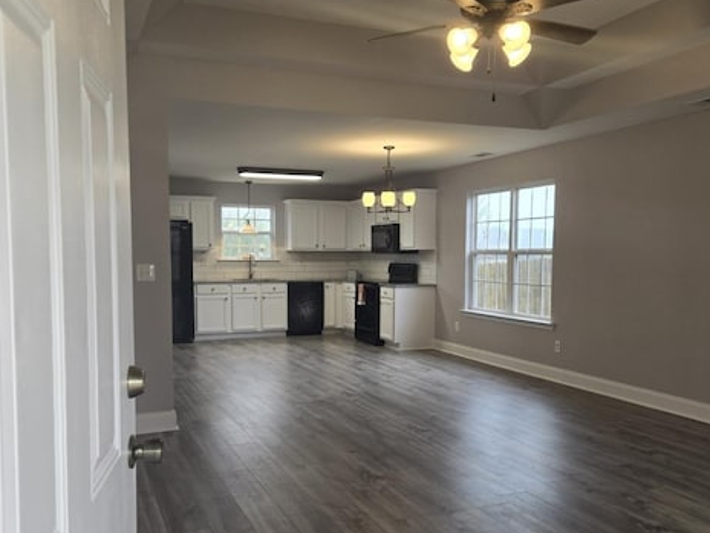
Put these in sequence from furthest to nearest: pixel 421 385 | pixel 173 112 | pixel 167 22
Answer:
1. pixel 421 385
2. pixel 173 112
3. pixel 167 22

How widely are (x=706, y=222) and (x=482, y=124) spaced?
1.97 m

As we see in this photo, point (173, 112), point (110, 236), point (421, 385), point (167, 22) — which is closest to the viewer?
point (110, 236)

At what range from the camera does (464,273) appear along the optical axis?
7.74m

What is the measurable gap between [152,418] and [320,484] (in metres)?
1.63

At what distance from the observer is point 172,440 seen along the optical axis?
13.4 ft

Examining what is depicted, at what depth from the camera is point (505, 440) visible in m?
4.23

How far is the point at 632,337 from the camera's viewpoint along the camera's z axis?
17.9 feet

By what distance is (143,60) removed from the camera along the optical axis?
4.15 meters

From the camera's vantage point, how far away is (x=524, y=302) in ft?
22.6

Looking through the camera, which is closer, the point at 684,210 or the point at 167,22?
the point at 167,22

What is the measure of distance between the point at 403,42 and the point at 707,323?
10.8ft

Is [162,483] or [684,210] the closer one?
[162,483]

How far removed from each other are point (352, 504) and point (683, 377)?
336 centimetres

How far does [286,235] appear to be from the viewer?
9.82m

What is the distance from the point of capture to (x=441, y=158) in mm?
7281

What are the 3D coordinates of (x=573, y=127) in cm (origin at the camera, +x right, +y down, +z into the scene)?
(198, -125, 554)

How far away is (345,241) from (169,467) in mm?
6754

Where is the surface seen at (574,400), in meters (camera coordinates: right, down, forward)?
(1.99, 1.22, 5.41)

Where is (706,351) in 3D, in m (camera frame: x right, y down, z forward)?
(2.82, 0.69, 4.84)

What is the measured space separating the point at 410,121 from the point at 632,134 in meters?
2.06

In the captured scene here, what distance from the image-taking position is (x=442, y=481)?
344cm

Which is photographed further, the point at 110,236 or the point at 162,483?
the point at 162,483
